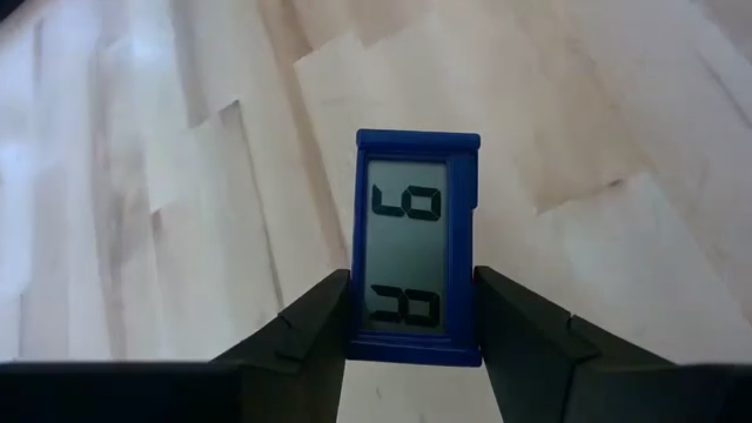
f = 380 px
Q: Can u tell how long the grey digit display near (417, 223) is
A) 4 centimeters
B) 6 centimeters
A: B)
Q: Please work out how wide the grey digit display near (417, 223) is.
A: 3 centimeters
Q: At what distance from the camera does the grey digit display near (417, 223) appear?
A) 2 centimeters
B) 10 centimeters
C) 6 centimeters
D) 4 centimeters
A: B)
